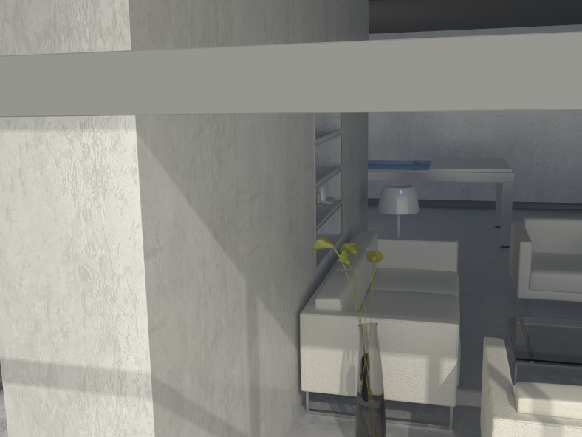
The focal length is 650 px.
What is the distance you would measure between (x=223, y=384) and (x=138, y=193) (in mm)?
968

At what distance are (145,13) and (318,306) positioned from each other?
2.12 metres

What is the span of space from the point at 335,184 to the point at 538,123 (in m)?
5.45

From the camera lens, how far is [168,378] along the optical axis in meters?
1.90

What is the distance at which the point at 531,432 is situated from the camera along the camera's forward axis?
2.30 m

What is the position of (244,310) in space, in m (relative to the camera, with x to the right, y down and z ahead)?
(-0.19, 0.36, 2.58)

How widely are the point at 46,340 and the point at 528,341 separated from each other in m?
3.11

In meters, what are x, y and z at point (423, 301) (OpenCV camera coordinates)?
(0.85, 0.53, 4.25)

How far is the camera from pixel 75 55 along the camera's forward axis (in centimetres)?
51

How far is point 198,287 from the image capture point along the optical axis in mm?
2104

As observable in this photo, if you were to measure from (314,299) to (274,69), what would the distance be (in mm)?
3227

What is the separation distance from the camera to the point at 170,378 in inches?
75.2

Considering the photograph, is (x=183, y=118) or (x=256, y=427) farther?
(x=256, y=427)

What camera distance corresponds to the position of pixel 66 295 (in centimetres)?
180

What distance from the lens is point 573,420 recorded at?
90.6 inches

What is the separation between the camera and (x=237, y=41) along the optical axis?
7.90 feet

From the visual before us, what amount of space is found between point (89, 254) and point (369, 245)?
308 centimetres

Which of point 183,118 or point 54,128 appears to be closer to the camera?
point 54,128

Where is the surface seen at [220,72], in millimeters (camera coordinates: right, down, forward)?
(-53, -109, 486)

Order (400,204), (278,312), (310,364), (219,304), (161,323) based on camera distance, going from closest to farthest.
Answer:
(161,323)
(219,304)
(278,312)
(310,364)
(400,204)

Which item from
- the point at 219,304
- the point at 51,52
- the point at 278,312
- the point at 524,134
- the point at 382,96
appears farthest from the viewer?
the point at 524,134

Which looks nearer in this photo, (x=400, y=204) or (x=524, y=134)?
(x=400, y=204)

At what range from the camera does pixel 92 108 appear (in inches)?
20.4
